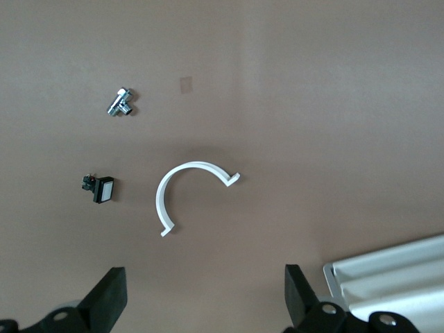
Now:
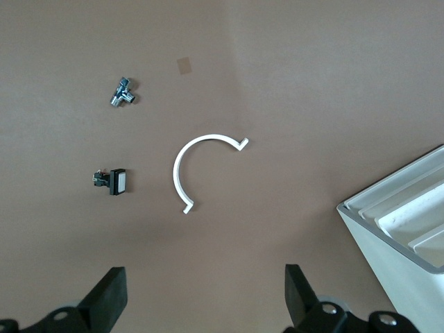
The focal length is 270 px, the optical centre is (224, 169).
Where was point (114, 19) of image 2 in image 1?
[124, 26]
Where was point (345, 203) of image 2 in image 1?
[333, 265]
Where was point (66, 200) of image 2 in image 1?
[56, 195]
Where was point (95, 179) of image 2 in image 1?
[83, 182]
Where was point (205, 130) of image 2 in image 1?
[197, 156]
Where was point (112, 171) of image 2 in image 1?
[98, 179]
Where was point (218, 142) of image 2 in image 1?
[208, 172]
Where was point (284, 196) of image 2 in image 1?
[268, 241]
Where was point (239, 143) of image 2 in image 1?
[229, 178]
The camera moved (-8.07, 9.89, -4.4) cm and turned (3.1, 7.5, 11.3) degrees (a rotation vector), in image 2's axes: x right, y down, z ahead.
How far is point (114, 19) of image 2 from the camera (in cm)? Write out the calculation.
Match in image 1: (124, 26)
Lens distortion: small
With the camera's turn undone = (124, 26) rotated by (-3.1, -7.5, -11.3) degrees = (58, 62)
Shift in x = 58 − 114 = -56 px
Pixels from centre = 58 − 224 = -166 px
Depth = (focal length × move right − pixels from centre × move ahead) / shift = (270 × (-8.07) − (-166) × (-4.4)) / (-56) = (-2178.9 − 730.4) / (-56) = -2909.3 / (-56) = 52.0 cm
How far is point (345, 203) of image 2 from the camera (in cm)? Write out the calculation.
Match in image 1: (333, 265)
Lens distortion: small
With the camera's turn undone = (333, 265) rotated by (-3.1, -7.5, -11.3) degrees = (313, 257)
Shift in y = 257 − 203 = 54 px
Pixels from centre = 257 − 169 = 88 px
Depth = (focal length × move down − pixels from centre × move ahead) / shift = (270 × 9.89 − 88 × (-4.4)) / 54 = (2670.3 − (-387.2)) / 54 = 3057.5 / 54 = 56.6 cm
